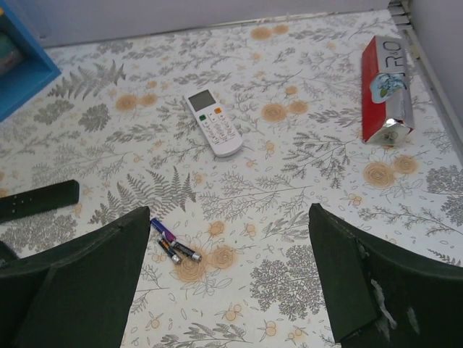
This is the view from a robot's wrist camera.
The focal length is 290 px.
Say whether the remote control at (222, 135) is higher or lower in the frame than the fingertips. higher
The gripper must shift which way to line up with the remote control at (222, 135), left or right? left
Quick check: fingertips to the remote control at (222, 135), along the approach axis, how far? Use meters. 0.237 m
